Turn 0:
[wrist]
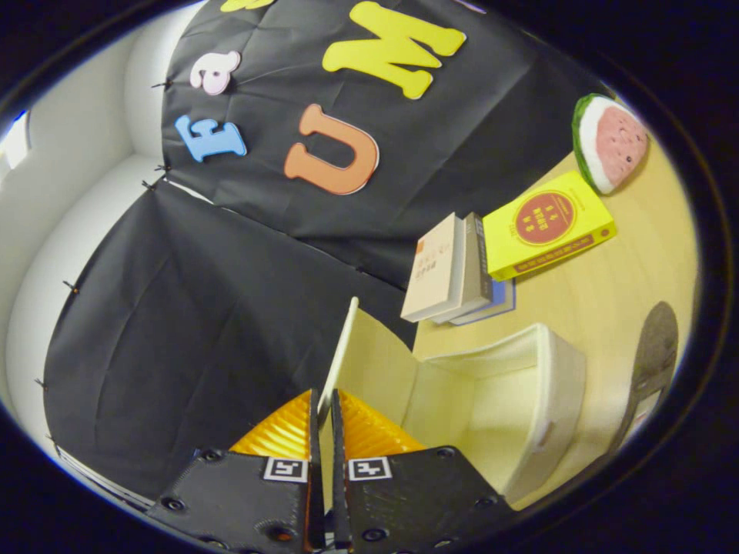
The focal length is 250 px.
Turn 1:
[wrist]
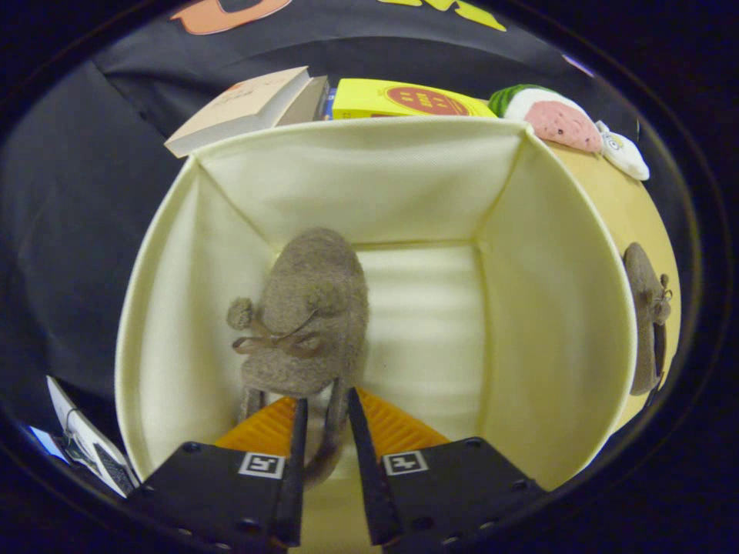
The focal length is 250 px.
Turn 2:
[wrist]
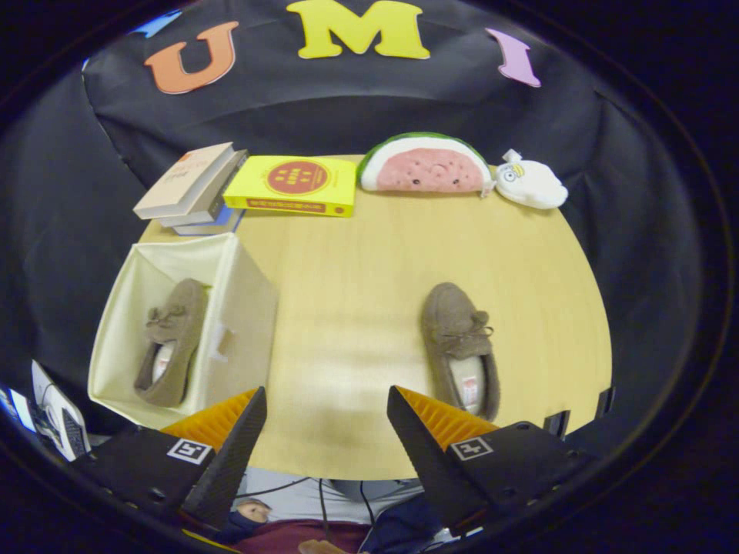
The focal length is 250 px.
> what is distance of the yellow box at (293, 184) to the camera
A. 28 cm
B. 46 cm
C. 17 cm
B. 46 cm
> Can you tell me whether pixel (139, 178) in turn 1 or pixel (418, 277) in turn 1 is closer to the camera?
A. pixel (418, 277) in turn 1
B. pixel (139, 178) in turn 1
A. pixel (418, 277) in turn 1
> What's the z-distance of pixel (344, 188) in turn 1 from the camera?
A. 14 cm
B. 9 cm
A. 14 cm
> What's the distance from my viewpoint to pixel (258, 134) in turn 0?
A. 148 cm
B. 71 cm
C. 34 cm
B. 71 cm
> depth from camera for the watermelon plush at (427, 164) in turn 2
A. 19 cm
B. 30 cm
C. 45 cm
C. 45 cm
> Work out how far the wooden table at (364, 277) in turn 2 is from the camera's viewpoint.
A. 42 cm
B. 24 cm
A. 42 cm
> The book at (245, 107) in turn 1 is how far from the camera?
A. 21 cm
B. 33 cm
A. 21 cm
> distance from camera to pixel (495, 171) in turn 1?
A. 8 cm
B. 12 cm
B. 12 cm
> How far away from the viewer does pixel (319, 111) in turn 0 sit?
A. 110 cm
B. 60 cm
B. 60 cm
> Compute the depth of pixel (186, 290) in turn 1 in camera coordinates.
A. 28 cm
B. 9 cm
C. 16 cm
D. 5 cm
B. 9 cm
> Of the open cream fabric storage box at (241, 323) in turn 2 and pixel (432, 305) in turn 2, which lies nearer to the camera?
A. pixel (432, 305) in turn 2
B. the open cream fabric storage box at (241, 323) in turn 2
B. the open cream fabric storage box at (241, 323) in turn 2
